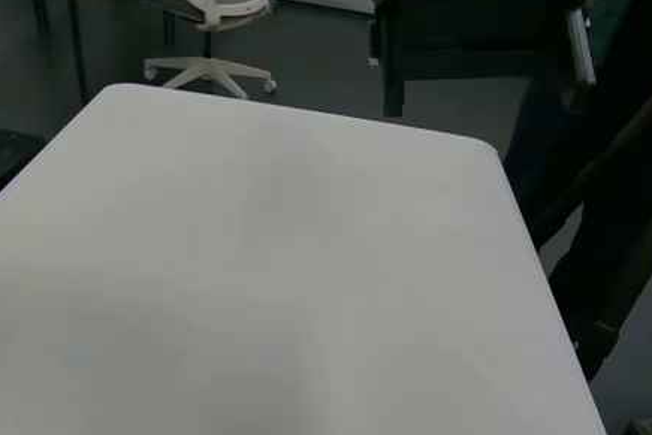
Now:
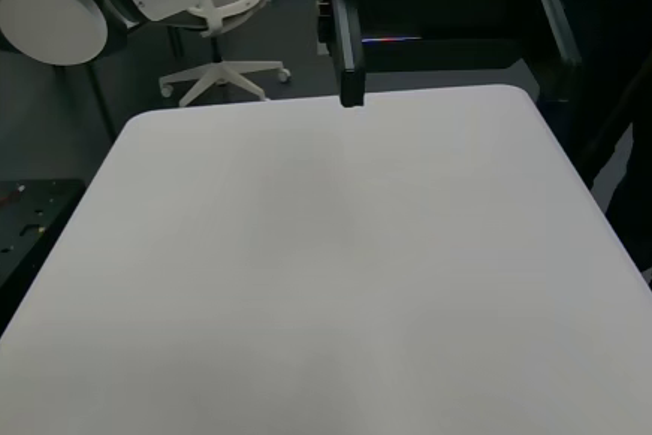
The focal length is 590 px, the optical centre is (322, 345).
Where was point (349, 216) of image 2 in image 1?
[307, 226]
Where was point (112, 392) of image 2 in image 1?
[31, 349]
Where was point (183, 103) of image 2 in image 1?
[166, 87]
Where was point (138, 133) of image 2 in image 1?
[116, 100]
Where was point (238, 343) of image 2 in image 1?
[173, 325]
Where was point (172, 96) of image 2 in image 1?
[155, 79]
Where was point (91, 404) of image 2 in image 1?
[6, 357]
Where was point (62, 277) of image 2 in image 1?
[1, 224]
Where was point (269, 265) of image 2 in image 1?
[220, 256]
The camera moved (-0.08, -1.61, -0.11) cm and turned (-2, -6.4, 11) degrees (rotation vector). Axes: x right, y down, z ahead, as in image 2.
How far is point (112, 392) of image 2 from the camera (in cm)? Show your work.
In image 1: (31, 349)
Lens distortion: small
With the camera's turn undone = (31, 349) rotated by (2, 6.4, -11) degrees = (113, 376)
Disparity in y = 376 - 392 = -16 px
Pixels from centre = 376 - 345 = 31 px
Depth = (focal length * move down - pixels from centre * move ahead) / disparity = (590 * (-1.61) - 31 * (-0.11)) / (-16) = (-949.9 - (-3.41)) / (-16) = -946.49 / (-16) = 59.2 cm
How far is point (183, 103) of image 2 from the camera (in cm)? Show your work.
In image 1: (166, 87)
Lens distortion: small
With the camera's turn undone = (166, 87) rotated by (2, 6.4, -11) degrees = (185, 98)
Disparity in y = 98 - 103 = -5 px, too small to triangulate
Estimated depth: about 323.4 cm
